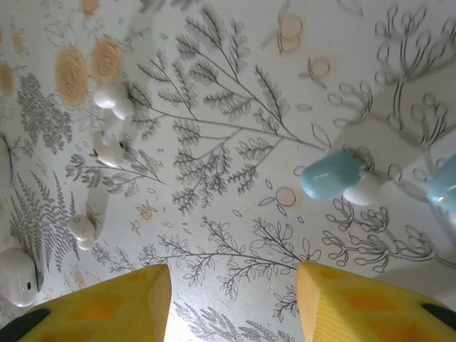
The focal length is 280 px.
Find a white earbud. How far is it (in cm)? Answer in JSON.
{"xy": [363, 188], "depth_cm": 10.6}
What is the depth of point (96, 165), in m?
0.20
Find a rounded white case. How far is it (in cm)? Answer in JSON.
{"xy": [14, 273], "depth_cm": 27.6}
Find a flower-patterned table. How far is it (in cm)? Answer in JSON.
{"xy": [235, 142], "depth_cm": 13.3}
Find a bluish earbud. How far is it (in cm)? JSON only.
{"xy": [331, 174], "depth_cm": 10.3}
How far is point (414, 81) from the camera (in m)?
0.09
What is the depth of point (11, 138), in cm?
26.5
